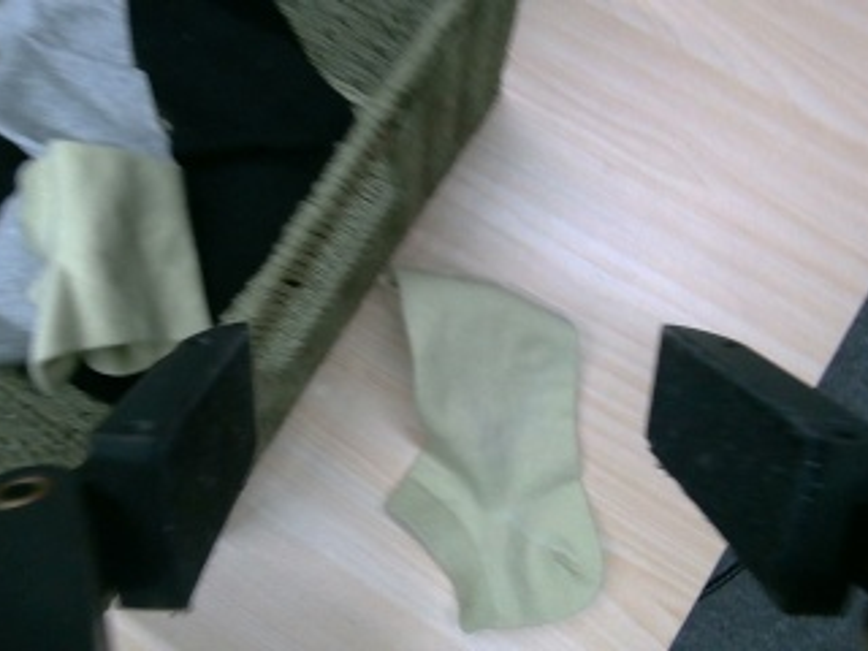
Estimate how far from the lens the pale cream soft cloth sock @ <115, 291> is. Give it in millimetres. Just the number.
224
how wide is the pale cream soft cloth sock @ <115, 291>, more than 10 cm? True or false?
false
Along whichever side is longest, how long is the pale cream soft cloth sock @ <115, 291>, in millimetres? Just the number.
91
